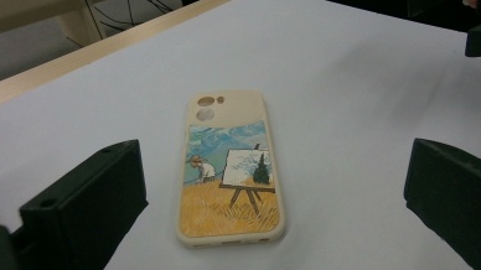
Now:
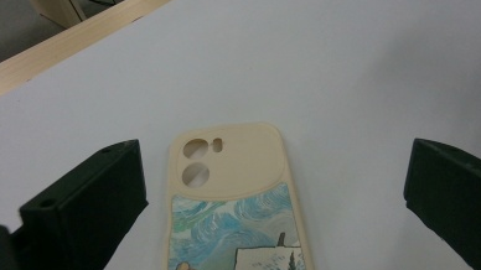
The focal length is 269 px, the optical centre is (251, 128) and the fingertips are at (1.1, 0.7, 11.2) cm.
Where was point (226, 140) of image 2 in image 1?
[226, 97]
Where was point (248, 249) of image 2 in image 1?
[236, 150]
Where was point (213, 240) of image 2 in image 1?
[214, 145]
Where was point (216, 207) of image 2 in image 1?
[217, 130]
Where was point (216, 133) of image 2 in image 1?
[220, 93]
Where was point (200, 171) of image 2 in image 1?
[208, 112]
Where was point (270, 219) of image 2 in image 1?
[251, 137]
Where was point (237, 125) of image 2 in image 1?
[234, 90]
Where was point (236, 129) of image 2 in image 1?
[233, 92]
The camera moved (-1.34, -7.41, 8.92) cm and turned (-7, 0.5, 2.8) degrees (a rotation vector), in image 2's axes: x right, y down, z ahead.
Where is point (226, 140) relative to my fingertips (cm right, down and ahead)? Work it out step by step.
In image 1: (226, 97)
Lens distortion: small
Corrected for the turn = (226, 97) rotated by (7, -0.5, -2.8) degrees = (221, 64)
Disparity in y = 64 - 140 = -76 px
Pixels from centre = 64 - 128 = -64 px
Depth = (focal length · move down - pixels from centre · move ahead) / disparity = (269 · (-7.41) - (-64) · 8.92) / (-76) = (-1993.29 - (-570.88)) / (-76) = -1422.41 / (-76) = 18.7 cm
Right of the camera = (x - centre x) · depth / focal length = (226 - 251) · 18.7 / 269 = -1.7 cm
Down from the camera = (y - centre y) · depth / focal length = (140 - 128) · 18.7 / 269 = 0.8 cm
Offset = (right, down, depth) - fingertips = (-1.7, 0.8, 18.7) - (1.1, 0.7, 11.2) = (-2.8, 0.1, 7.5) cm
Between the fingers? no
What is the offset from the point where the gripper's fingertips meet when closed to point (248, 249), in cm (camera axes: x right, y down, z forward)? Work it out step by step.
In image 1: (236, 150)
Lens distortion: small
Corrected for the turn = (236, 150) rotated by (7, -0.5, -2.8) degrees = (234, 118)
Disparity in y = 118 - 249 = -131 px
Pixels from centre = 118 - 128 = -10 px
Depth = (focal length · move down - pixels from centre · move ahead) / disparity = (269 · (-7.41) - (-10) · 8.92) / (-131) = (-1993.29 - (-89.2)) / (-131) = -1904.09 / (-131) = 14.5 cm
Right of the camera = (x - centre x) · depth / focal length = (248 - 251) · 14.5 / 269 = -0.2 cm
Down from the camera = (y - centre y) · depth / focal length = (249 - 128) · 14.5 / 269 = 6.5 cm
Offset = (right, down, depth) - fingertips = (-0.2, 6.5, 14.5) - (1.1, 0.7, 11.2) = (-1.3, 5.8, 3.3) cm
Between the fingers? no
